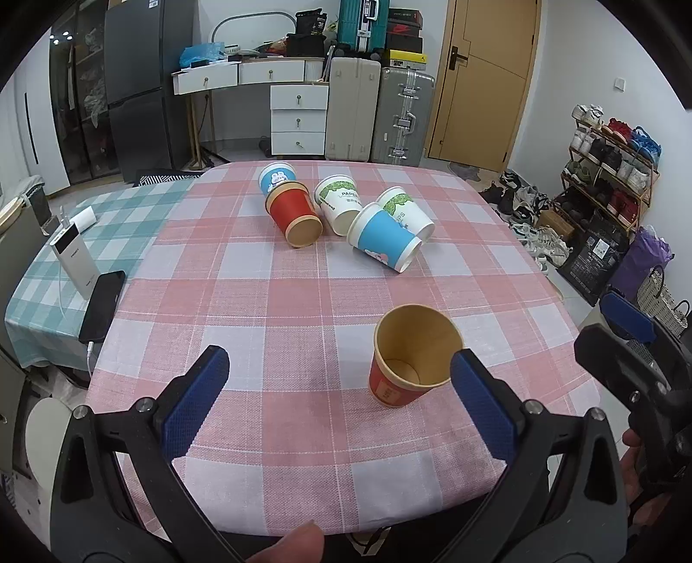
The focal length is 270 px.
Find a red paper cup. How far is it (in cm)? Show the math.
Location: (289, 206)
Opposite edges: (277, 224), (312, 205)
Size in the image = sqrt((312 - 277)**2 + (224 - 205)**2) = 40 px
Actual size ~ 5.6 cm
Depth = focal length * actual size / size in the image = 270 * 5.6 / 40 = 37.8 cm
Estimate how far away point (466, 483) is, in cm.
16.9
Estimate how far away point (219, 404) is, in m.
0.212
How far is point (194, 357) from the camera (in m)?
0.242
